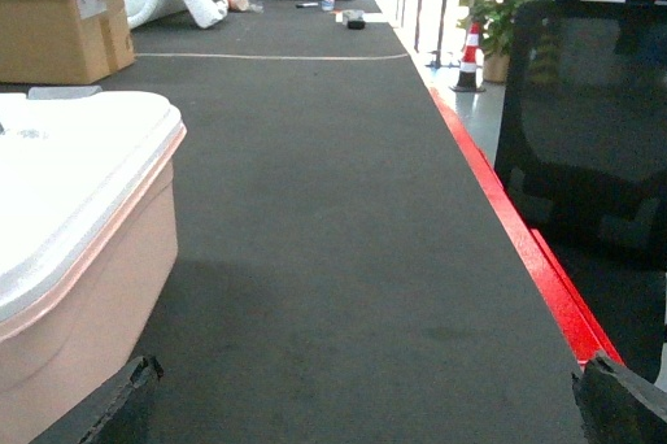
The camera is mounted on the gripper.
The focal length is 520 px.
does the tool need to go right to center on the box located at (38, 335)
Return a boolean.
false

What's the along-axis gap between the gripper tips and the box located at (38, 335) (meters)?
0.120 m

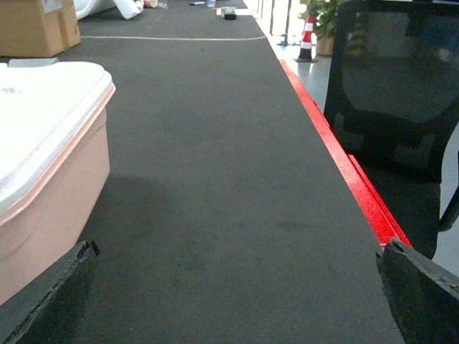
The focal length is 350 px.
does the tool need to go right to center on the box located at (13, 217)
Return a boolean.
false

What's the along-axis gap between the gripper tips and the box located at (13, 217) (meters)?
0.110 m

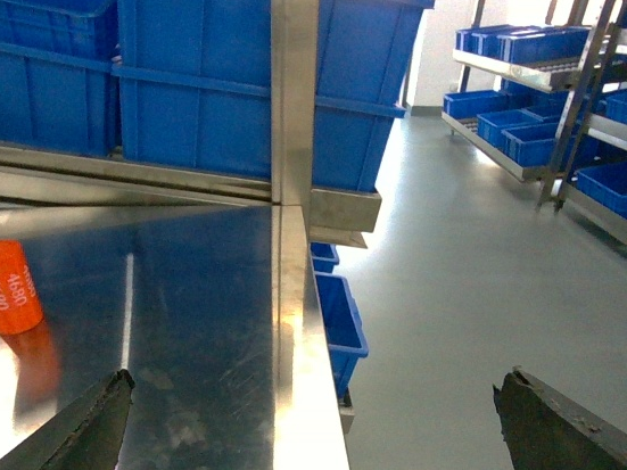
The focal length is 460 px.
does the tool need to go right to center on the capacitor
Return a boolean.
false

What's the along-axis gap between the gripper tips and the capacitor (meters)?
0.287 m

